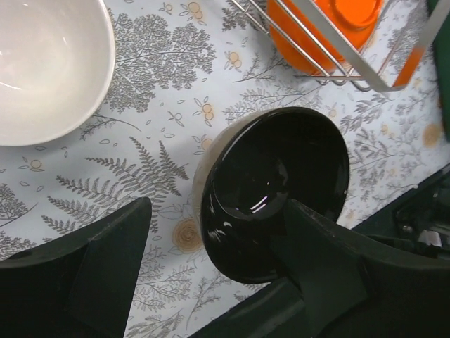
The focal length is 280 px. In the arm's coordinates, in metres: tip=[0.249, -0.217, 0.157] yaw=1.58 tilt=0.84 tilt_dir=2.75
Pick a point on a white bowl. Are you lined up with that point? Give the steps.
White bowl: at (58, 47)
Going straight down, the gripper lands at: (162, 174)
Gap right in the image ~ -0.082 m
Gap up in the image ~ 0.101 m
Image right, in the arm's axes = (cos(yaw), sin(yaw)) = (cos(1.58), sin(1.58)) = (-0.009, 1.000)
Image up, in the arm's axes = (-sin(yaw), cos(yaw)) = (-1.000, -0.009)
Move = gap right * image right + gap up * image up = -0.082 * (-0.009, 1.000) + 0.101 * (-1.000, -0.009) = (-0.100, -0.083) m
Target = tip + move = (0.249, -0.217) + (-0.100, -0.083) = (0.149, -0.300) m
Distance to move = sqrt((-0.100)**2 + (-0.083)**2) = 0.130 m
Lined up (within 0.02 m)? 0.130 >= 0.02, so no
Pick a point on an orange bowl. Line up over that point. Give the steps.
Orange bowl: at (355, 17)
Going straight down, the gripper lands at: (162, 174)
Gap right in the image ~ 0.151 m
Gap up in the image ~ 0.142 m
Image right, in the arm's axes = (cos(yaw), sin(yaw)) = (cos(1.58), sin(1.58)) = (-0.009, 1.000)
Image up, in the arm's axes = (-sin(yaw), cos(yaw)) = (-1.000, -0.009)
Move = gap right * image right + gap up * image up = 0.151 * (-0.009, 1.000) + 0.142 * (-1.000, -0.009) = (-0.143, 0.150) m
Target = tip + move = (0.249, -0.217) + (-0.143, 0.150) = (0.106, -0.067) m
Distance to move = sqrt((-0.143)**2 + 0.150**2) = 0.207 m
Lined up before the move (within 0.02 m)? 0.207 >= 0.02, so no
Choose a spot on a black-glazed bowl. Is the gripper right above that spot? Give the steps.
Black-glazed bowl: at (282, 154)
Going straight down, the gripper lands at: (162, 174)
Gap right in the image ~ 0.064 m
Gap up in the image ~ 0.024 m
Image right, in the arm's axes = (cos(yaw), sin(yaw)) = (cos(1.58), sin(1.58)) = (-0.009, 1.000)
Image up, in the arm's axes = (-sin(yaw), cos(yaw)) = (-1.000, -0.009)
Move = gap right * image right + gap up * image up = 0.064 * (-0.009, 1.000) + 0.024 * (-1.000, -0.009) = (-0.025, 0.064) m
Target = tip + move = (0.249, -0.217) + (-0.025, 0.064) = (0.224, -0.153) m
Distance to move = sqrt((-0.025)**2 + 0.064**2) = 0.069 m
Lined up (within 0.02 m)? 0.069 >= 0.02, so no
